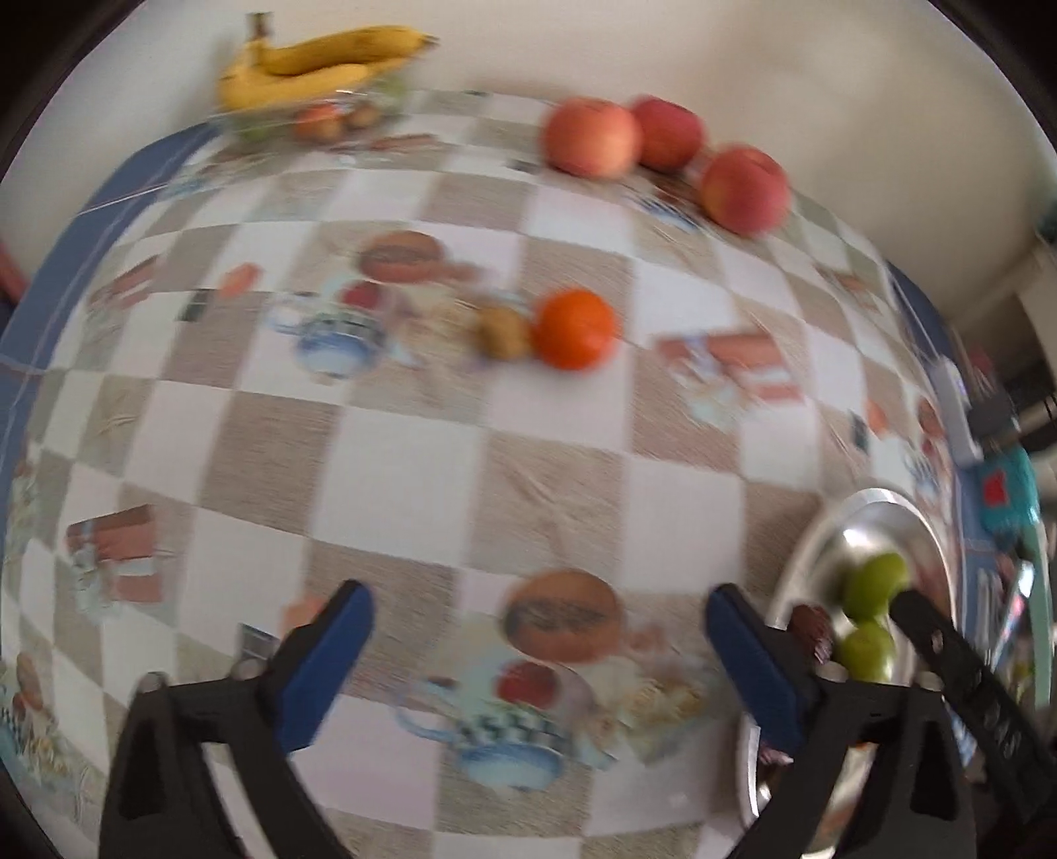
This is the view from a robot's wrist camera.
Operator: 0.8 in of clearance, enough for the orange at pixel (578, 329)? (Y/N)
Robot: N.
Operator: Give the 3D distance separating the green fruit at pixel (871, 585) and the orange at pixel (578, 329). Give it in inches.
Robot: Approximately 8.1 in.
